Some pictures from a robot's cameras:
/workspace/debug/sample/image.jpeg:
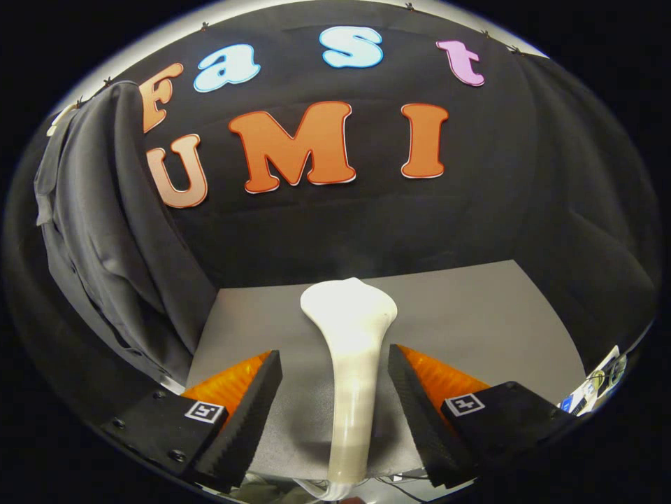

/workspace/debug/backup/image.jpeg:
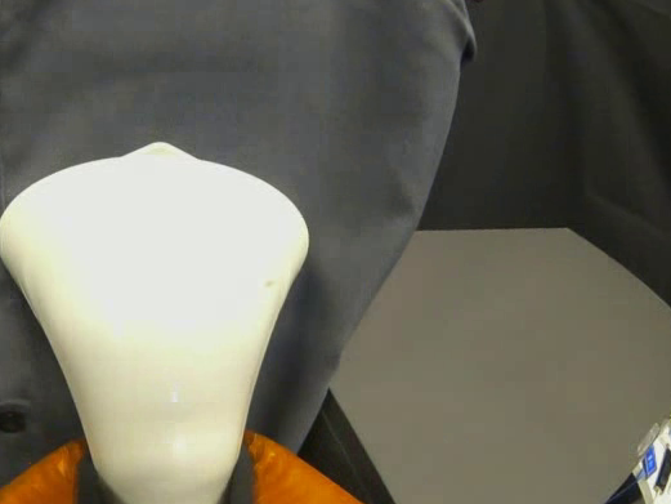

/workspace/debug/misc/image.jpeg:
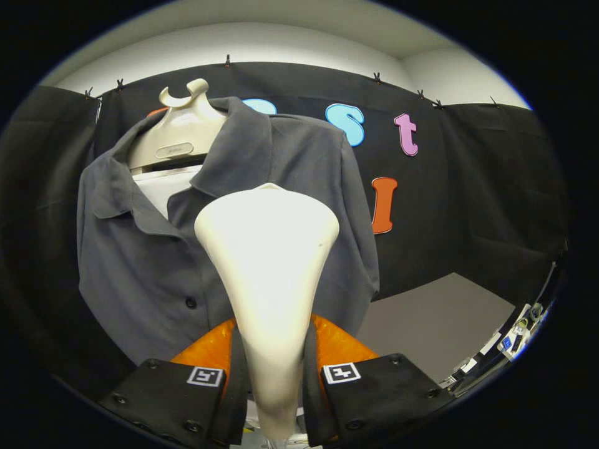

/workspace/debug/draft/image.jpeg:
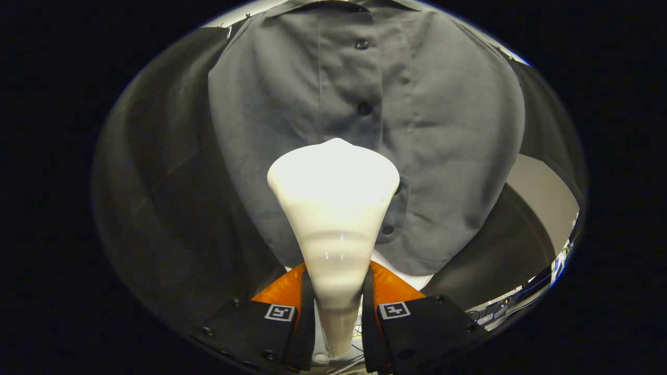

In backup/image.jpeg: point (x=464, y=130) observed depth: 117.4 cm
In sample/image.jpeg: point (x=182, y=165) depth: 66.7 cm
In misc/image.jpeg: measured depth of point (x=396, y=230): 110.9 cm
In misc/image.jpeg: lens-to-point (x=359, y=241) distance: 22.0 cm
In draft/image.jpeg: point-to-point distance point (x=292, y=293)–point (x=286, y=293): 0.4 cm
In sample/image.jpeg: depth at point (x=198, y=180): 71.9 cm
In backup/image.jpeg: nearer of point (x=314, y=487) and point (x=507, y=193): point (x=314, y=487)
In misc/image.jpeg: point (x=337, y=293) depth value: 22.0 cm
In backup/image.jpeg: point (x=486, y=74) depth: 111.5 cm
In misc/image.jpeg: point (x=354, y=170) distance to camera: 21.9 cm
